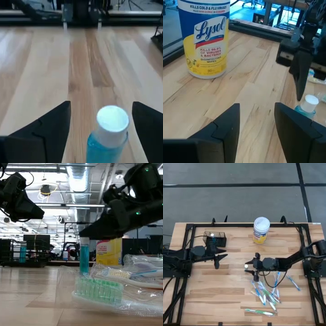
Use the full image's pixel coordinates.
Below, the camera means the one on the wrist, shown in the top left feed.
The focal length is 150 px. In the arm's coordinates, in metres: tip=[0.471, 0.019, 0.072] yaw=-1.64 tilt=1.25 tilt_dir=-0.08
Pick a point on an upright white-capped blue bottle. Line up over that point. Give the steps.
Upright white-capped blue bottle: at (108, 131)
Spot straight below the gripper: (102, 106)
Error right in the picture ~ 0.002 m
Error up in the picture ~ -0.021 m
Picture right, in the arm's axes = (cos(yaw), sin(yaw)) = (cos(-1.64), sin(-1.64)) = (-0.069, -0.998)
Picture up, in the arm's axes = (-sin(yaw), cos(yaw)) = (0.998, -0.069)
Move = error right * picture right + error up * picture up = 0.002 * (-0.069, -0.998) + (-0.021) * (0.998, -0.069) = (-0.021, -0.001) m
Target = tip + move = (0.471, 0.019) + (-0.021, -0.001) = (0.450, 0.018) m
Length of the move = sqrt((-0.021)**2 + (-0.001)**2) = 0.021 m
Lined up to begin with (within 0.02 m)? 0.021 >= 0.02, so no
